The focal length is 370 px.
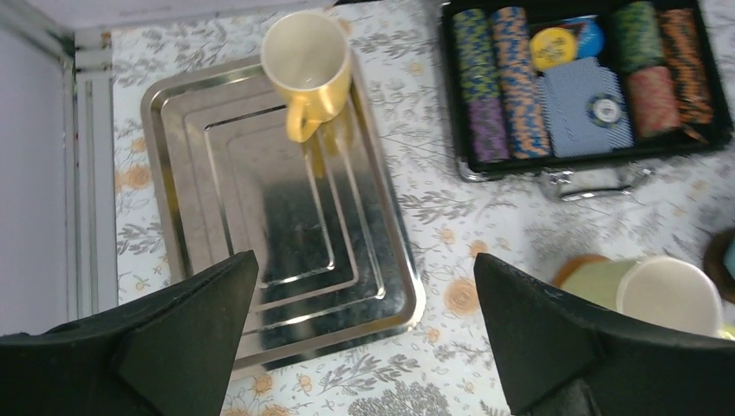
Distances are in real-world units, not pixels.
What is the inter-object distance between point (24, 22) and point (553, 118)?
60.1 cm

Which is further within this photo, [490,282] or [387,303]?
[387,303]

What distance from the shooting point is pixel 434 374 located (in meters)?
0.397

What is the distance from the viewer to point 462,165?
396 millimetres

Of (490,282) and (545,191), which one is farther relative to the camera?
(545,191)

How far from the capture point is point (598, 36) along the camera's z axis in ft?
1.430

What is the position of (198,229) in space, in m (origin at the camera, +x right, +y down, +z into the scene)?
(-0.191, 0.019, 0.417)

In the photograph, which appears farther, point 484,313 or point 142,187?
point 142,187

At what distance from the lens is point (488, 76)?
396mm

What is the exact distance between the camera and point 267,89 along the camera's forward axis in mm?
440

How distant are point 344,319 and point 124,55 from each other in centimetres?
41.1

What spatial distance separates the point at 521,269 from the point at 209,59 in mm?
441

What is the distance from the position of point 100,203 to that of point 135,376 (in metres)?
0.448

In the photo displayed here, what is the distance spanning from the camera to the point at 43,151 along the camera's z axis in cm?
44.0

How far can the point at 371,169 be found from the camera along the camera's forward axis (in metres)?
0.427

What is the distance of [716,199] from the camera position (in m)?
0.424

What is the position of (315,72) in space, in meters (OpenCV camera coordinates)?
(-0.060, -0.157, 0.419)
